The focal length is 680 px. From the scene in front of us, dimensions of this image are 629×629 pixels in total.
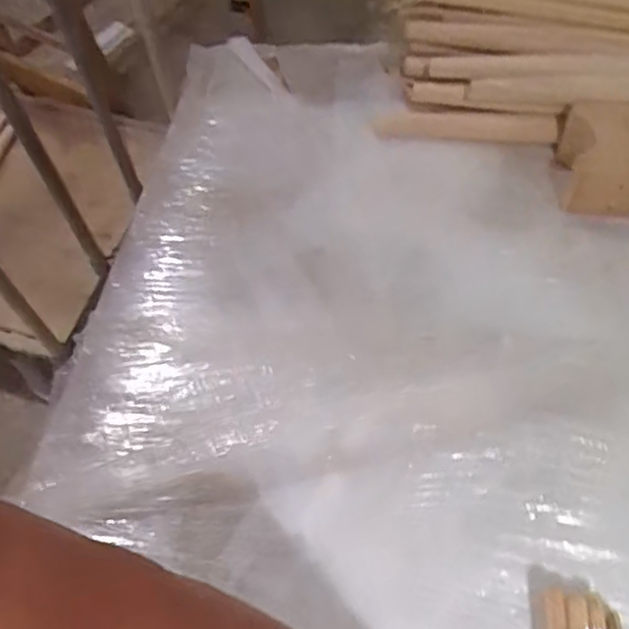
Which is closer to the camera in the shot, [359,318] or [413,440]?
[413,440]

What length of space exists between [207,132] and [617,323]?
0.420m

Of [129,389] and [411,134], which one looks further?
[411,134]

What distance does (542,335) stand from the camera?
53.1 centimetres

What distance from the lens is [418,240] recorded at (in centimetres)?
60.9

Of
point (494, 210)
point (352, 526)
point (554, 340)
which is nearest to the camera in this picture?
point (352, 526)

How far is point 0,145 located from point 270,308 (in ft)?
3.454

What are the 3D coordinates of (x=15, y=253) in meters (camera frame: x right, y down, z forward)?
(-0.609, -0.118, 1.417)

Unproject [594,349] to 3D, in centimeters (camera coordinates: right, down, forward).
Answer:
(21.7, 2.9, 52.3)

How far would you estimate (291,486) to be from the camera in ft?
1.601

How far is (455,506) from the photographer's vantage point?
0.476 meters

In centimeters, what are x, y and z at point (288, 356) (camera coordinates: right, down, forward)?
(-1.9, 3.4, 51.6)

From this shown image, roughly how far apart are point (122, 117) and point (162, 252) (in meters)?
1.047

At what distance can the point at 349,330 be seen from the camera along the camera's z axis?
544 mm

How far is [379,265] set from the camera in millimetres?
591

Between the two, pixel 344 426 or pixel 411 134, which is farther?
pixel 411 134

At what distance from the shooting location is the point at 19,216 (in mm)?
1406

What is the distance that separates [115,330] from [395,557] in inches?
11.84

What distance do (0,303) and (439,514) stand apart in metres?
1.242

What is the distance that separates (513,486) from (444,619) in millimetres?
109

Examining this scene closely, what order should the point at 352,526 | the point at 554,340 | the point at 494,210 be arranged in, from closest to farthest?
the point at 352,526, the point at 554,340, the point at 494,210

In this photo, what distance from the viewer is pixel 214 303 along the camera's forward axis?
0.588 meters

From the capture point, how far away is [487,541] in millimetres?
463
